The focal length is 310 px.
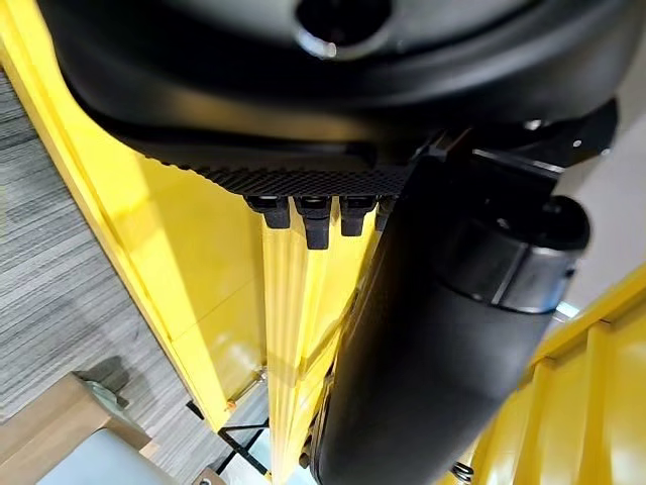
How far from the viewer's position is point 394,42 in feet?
0.131

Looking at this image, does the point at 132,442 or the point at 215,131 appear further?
the point at 132,442

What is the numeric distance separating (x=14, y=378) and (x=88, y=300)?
21.3 cm

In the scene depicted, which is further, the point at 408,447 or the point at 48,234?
the point at 48,234

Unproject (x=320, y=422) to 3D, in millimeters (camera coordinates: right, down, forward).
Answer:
(-5, 51, 93)

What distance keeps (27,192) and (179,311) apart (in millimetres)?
352

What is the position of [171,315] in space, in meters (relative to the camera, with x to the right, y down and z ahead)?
(-0.383, 0.138, 0.698)

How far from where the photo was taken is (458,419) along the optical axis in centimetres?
5.7

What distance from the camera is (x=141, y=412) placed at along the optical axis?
3.573 feet

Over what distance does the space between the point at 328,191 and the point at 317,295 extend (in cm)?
19.7

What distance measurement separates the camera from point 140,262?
57.1 cm

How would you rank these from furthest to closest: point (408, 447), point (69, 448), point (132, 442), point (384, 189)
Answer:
point (132, 442)
point (69, 448)
point (384, 189)
point (408, 447)

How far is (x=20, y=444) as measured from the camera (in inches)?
25.78

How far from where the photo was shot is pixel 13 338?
0.622 meters

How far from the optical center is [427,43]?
0.040 metres

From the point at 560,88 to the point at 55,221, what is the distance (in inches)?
31.94

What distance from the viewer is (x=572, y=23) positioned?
0.037 metres

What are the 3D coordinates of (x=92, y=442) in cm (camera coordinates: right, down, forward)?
(-55.3, 41.8, 67.8)

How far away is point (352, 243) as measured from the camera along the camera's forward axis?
277mm

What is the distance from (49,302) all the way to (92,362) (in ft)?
0.792

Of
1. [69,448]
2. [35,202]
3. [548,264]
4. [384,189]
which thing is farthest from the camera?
[69,448]

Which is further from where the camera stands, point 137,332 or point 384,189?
point 137,332

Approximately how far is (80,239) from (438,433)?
2.706 ft
